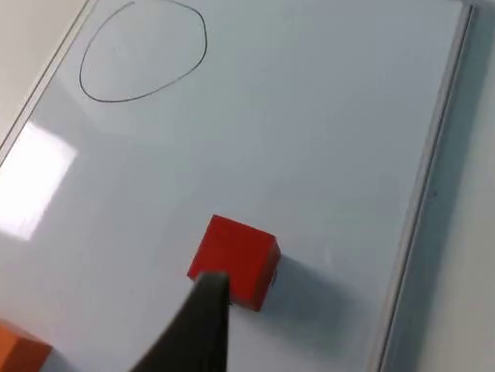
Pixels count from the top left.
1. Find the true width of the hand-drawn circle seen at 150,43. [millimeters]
approximately 127mm
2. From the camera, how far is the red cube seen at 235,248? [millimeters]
approximately 417mm
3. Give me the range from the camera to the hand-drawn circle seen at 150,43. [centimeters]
approximately 58.4cm
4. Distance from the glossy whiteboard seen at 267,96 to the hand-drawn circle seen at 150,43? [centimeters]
approximately 13.9cm
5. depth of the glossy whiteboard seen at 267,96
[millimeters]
approximately 530mm
